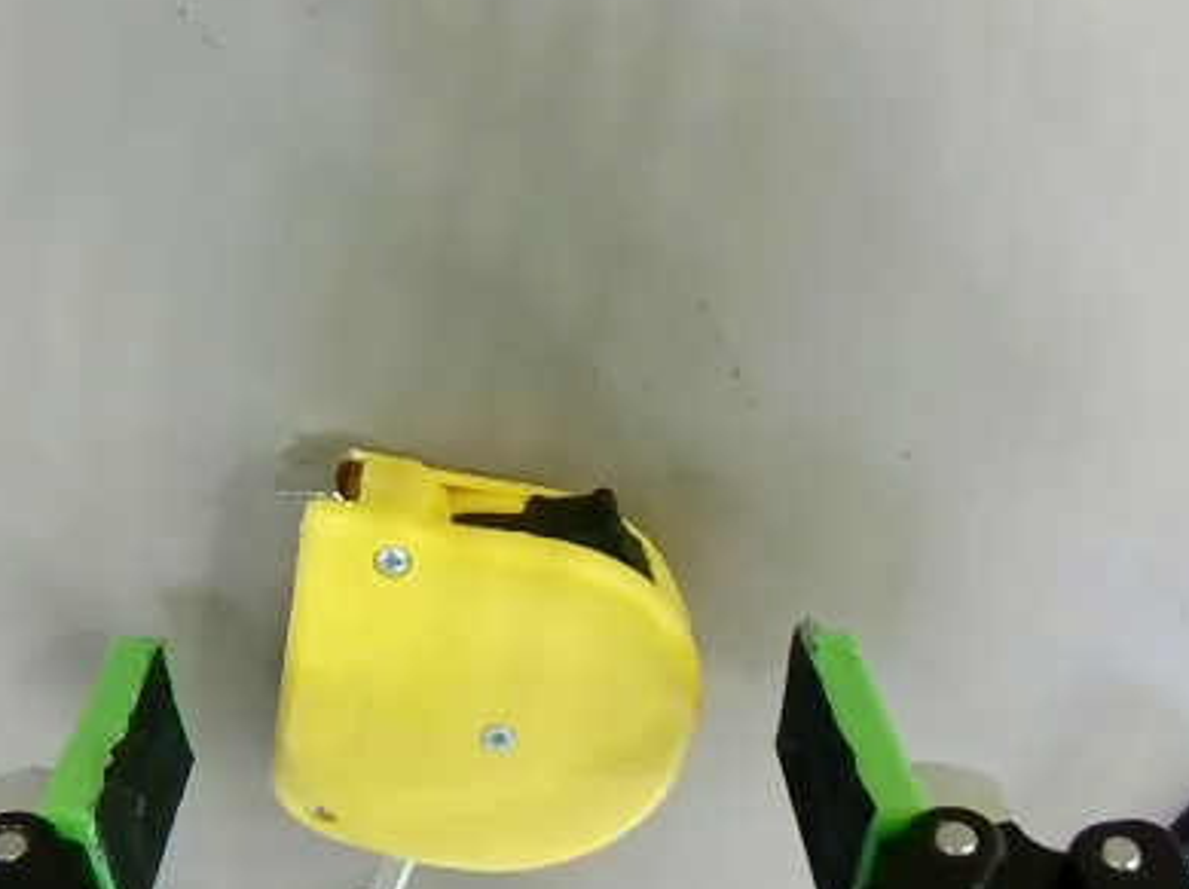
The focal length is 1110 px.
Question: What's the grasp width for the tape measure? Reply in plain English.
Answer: A gripper closing on the tape measure needs an opening of about 2.1 inches.

